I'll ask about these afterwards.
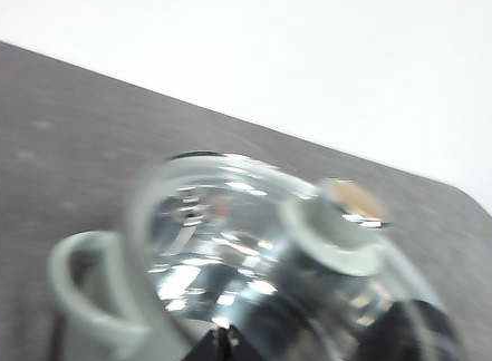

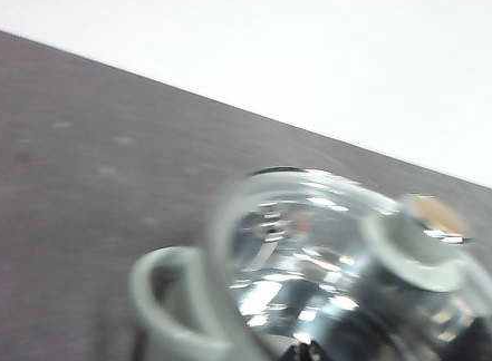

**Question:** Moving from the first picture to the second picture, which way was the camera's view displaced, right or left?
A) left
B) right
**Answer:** A) left

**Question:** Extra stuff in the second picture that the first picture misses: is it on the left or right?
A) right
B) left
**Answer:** B) left

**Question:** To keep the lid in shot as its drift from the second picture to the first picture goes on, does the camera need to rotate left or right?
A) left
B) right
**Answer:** A) left

